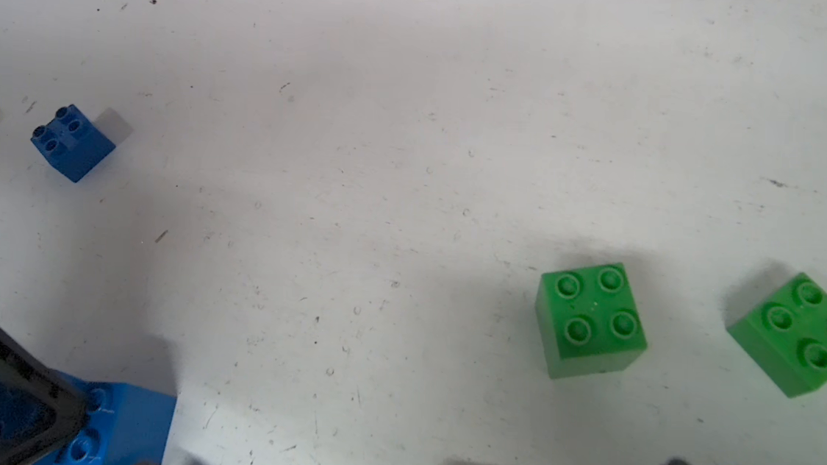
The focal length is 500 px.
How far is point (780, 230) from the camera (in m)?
0.229
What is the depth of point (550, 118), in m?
0.275
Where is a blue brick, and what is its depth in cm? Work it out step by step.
Location: (71, 143)
Edges: (50, 122), (93, 165)
Size in the image = sqrt((93 - 50)^2 + (165 - 122)^2) = 61 px
Real size: about 3.7 cm
Depth = focal length * real size / size in the image = 500 * 3.7 / 61 = 30.3 cm
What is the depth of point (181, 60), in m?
0.341
